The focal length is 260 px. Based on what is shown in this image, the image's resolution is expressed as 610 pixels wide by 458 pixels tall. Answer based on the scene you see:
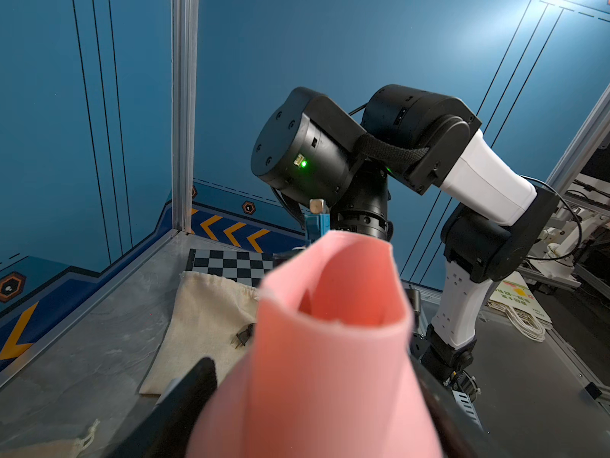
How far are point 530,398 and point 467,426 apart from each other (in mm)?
813

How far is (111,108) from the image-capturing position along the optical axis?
51.2 centimetres

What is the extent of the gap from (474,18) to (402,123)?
57.7 centimetres

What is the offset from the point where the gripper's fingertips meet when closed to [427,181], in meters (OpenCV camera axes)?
(0.100, -0.086, 0.114)

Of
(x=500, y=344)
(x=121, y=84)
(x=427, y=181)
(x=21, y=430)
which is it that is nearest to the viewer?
(x=427, y=181)

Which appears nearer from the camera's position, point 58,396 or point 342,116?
point 342,116

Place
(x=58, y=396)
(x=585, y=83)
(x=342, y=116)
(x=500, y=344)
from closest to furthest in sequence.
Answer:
(x=342, y=116), (x=58, y=396), (x=585, y=83), (x=500, y=344)

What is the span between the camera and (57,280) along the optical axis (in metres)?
0.50

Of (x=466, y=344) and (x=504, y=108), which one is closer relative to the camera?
(x=466, y=344)

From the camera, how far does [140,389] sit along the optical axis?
1.423 feet

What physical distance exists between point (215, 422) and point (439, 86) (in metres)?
0.75

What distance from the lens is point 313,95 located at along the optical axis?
17.1cm

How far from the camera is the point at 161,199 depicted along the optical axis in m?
0.76

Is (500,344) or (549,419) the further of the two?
(500,344)

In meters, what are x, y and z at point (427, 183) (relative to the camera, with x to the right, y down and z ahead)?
(0.102, -0.036, 0.211)

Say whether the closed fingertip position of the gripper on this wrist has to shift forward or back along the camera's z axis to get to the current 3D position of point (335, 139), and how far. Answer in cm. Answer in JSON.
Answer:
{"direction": "forward", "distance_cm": 8.9}

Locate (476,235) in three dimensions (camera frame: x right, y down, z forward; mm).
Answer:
(246, 8, 363)

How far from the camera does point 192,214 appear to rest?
878 mm

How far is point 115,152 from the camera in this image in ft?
1.81

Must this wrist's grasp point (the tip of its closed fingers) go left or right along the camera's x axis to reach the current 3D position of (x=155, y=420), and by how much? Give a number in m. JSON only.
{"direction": "left", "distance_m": 0.040}

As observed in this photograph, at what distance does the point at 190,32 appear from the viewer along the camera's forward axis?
62.6cm

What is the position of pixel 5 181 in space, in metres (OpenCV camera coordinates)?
(-0.430, -0.064, 0.374)

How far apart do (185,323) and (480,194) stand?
567 mm

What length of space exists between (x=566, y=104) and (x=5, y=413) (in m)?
1.19

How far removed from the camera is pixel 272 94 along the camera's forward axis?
68.1cm

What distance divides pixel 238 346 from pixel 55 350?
1.019ft

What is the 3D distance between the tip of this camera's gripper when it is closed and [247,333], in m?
0.49
